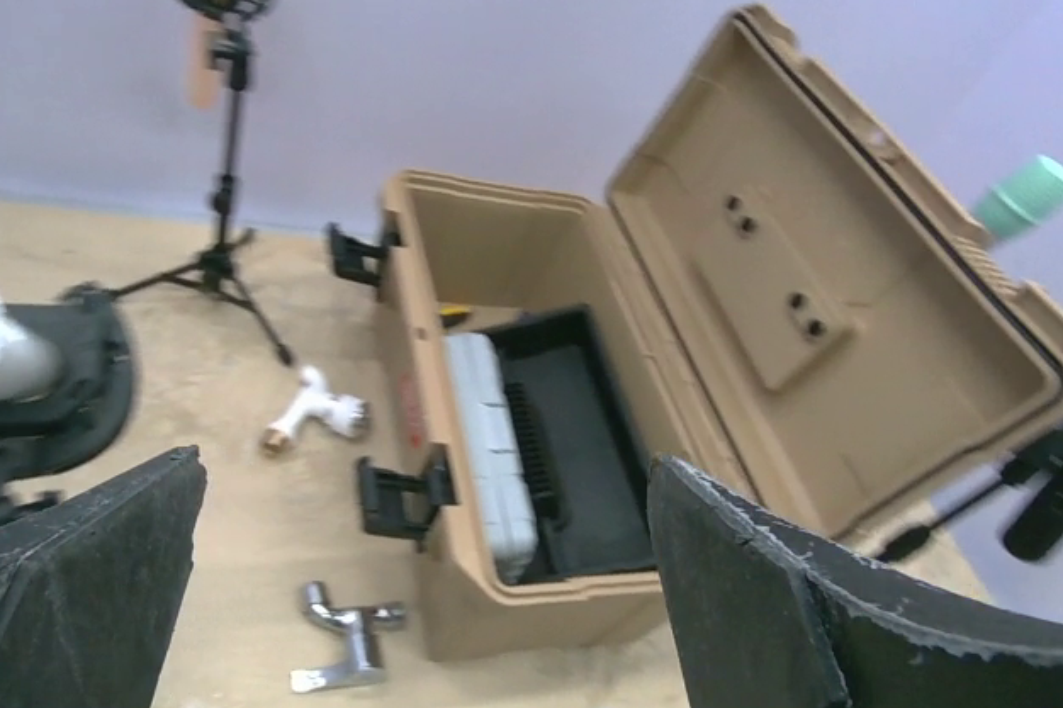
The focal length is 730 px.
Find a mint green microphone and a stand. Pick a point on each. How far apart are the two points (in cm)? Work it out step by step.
Mint green microphone: at (1033, 194), depth ~ 56.4 cm
Stand: at (231, 55), depth ~ 56.8 cm
Offset across the image ~ 63.6 cm
Depth offset = 56.8 - 56.4 = 0.4 cm
Straight-line distance = sqrt(offset across the image**2 + depth offset**2) = sqrt(63.6**2 + 0.4**2) = 63.6 cm
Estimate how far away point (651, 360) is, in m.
0.67
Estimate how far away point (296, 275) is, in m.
0.83
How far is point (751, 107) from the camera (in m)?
0.65
